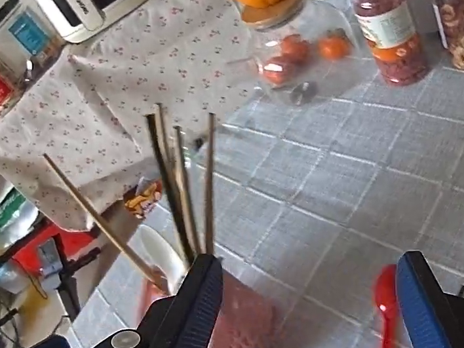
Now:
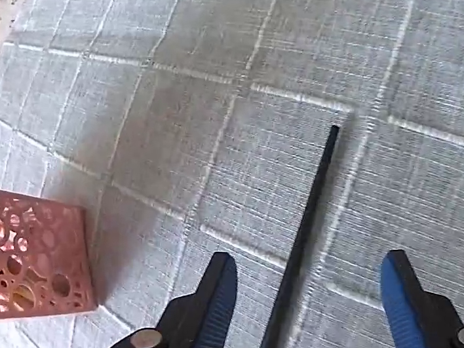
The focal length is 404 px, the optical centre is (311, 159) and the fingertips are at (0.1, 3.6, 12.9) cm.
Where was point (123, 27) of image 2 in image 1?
[321, 194]
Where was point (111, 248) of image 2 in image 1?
[295, 336]
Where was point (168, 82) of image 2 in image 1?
[358, 243]
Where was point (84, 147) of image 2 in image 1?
[283, 268]
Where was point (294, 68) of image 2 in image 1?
[443, 250]
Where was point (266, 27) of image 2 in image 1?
[428, 223]
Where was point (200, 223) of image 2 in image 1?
[372, 329]
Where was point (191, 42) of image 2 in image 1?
[376, 220]
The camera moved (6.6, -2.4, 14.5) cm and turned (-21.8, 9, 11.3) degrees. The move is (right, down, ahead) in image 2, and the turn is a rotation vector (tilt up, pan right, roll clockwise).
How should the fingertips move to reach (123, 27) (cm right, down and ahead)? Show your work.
In image 1: (321, 194)
Lens distortion: too large to triangulate
Estimated depth ≈ 23.8 cm
Right of the camera ≈ -12.5 cm
Down from the camera ≈ -8.8 cm
From the fingertips = (right, down, depth) − fingertips = (-12.5, -8.8, 23.8) − (0.1, 3.6, 12.9) = (-12.6, -12.4, 10.9) cm
Between the fingers? no
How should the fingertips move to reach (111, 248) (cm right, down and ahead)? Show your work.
In image 1: (295, 336)
Lens distortion: too large to triangulate
Estimated depth ≈ 20.7 cm
Right of the camera ≈ -11.4 cm
Down from the camera ≈ 5.1 cm
From the fingertips = (right, down, depth) − fingertips = (-11.4, 5.1, 20.7) − (0.1, 3.6, 12.9) = (-11.5, 1.5, 7.8) cm
Between the fingers? no
